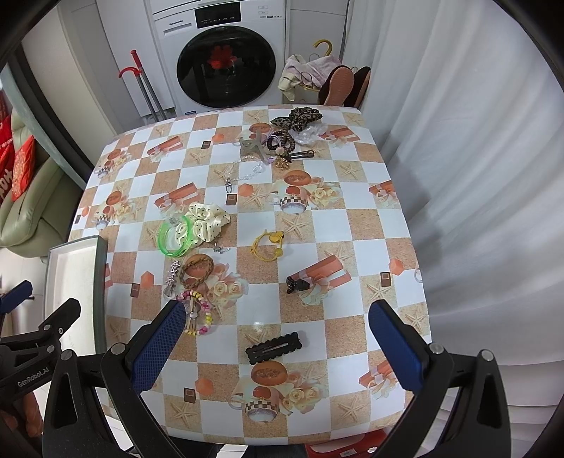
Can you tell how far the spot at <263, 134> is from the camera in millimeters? 456 millimetres
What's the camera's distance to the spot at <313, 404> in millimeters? 260 millimetres
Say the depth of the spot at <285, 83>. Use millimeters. 754 millimetres
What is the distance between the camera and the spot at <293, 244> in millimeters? 368 millimetres
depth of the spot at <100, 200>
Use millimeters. 412 millimetres
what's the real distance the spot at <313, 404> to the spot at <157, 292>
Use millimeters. 319 millimetres
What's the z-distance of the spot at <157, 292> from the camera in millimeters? 332 millimetres
